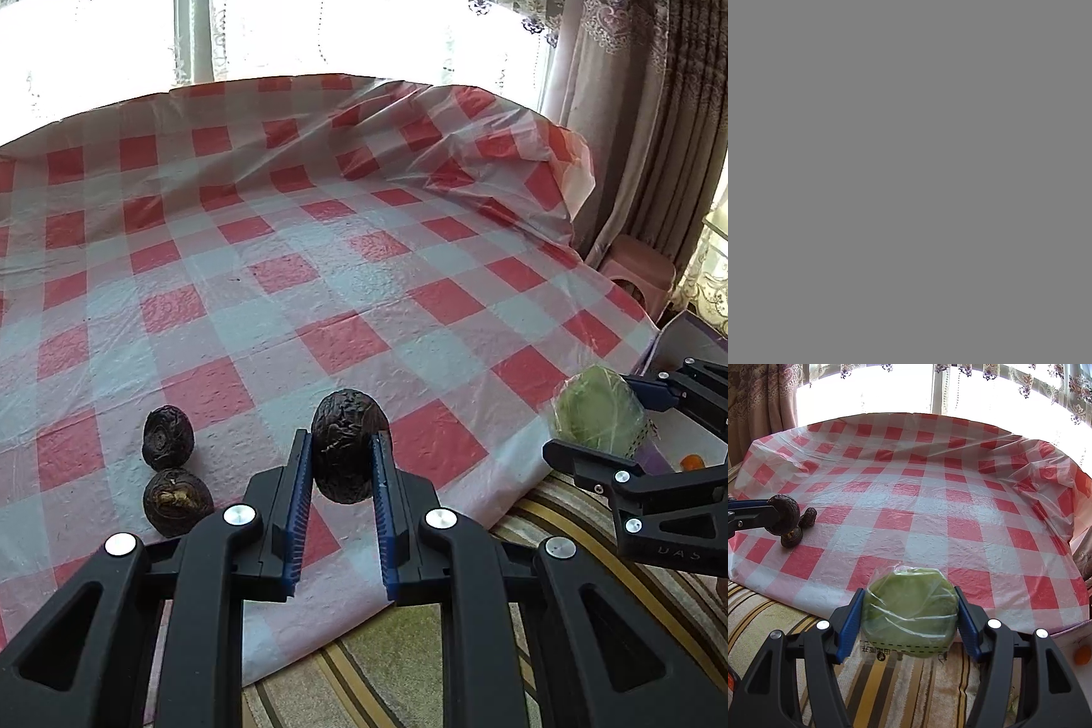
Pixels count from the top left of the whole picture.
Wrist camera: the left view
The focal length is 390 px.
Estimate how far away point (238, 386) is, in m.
0.267
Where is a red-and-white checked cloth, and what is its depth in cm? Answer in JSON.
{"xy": [279, 281], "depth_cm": 36.0}
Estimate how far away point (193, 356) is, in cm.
28.7
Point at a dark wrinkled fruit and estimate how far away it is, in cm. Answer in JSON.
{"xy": [347, 444], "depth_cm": 11.5}
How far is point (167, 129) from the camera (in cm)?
46.8
